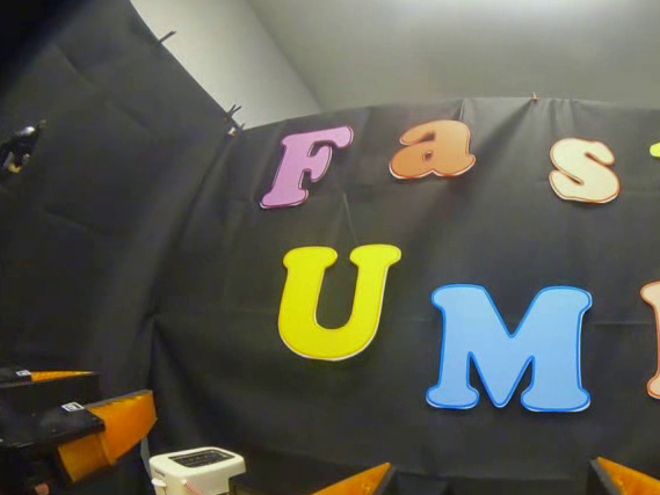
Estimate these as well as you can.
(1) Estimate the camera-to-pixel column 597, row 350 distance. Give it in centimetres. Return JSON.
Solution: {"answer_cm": 51.4}
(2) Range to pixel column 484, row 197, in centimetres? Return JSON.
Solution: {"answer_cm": 77.3}
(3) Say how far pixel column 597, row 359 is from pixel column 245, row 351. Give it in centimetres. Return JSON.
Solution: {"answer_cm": 80.3}
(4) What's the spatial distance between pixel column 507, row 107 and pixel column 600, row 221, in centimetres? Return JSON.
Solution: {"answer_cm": 50.0}
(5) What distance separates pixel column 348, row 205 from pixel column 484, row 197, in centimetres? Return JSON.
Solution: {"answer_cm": 33.9}
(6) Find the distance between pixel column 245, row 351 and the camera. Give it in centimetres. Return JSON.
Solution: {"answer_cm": 89.6}
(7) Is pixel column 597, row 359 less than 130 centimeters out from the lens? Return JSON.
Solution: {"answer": true}
